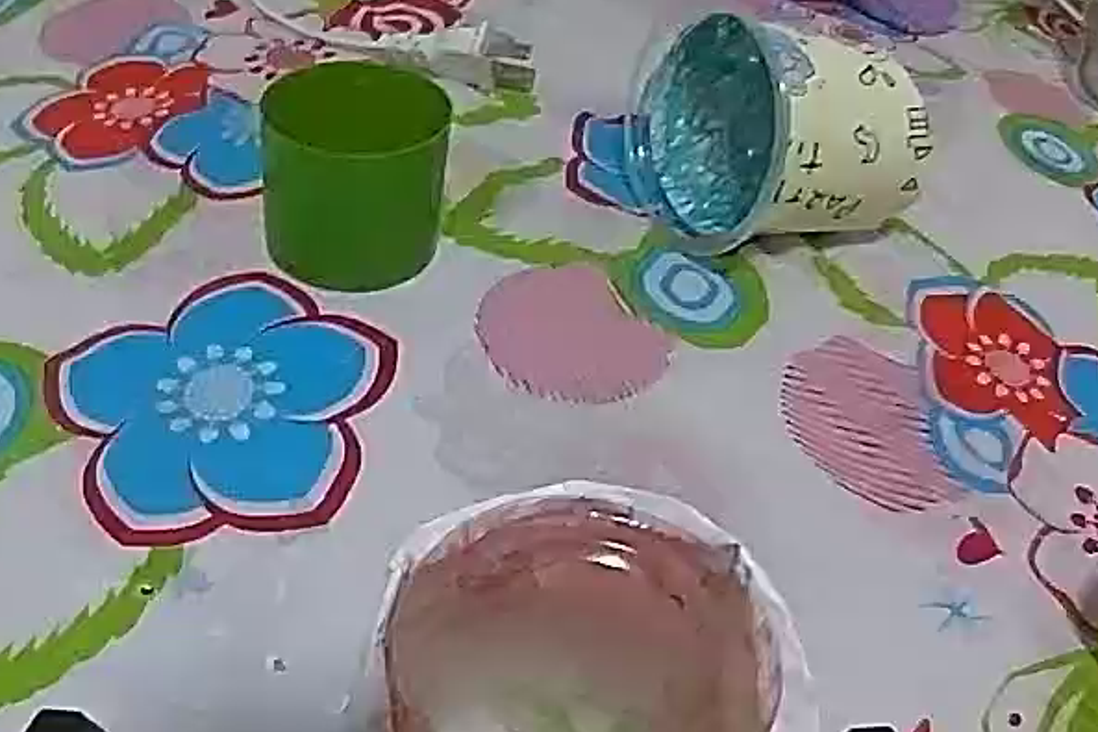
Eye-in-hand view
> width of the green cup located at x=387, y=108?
Probably around 4.8 cm.
